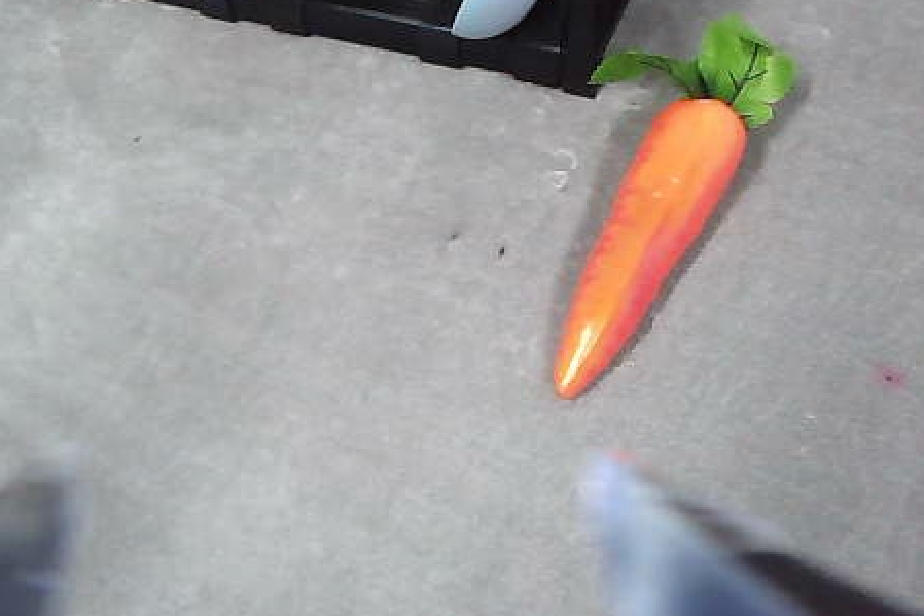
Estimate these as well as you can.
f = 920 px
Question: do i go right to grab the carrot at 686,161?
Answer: yes

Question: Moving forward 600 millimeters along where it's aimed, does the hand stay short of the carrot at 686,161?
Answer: no

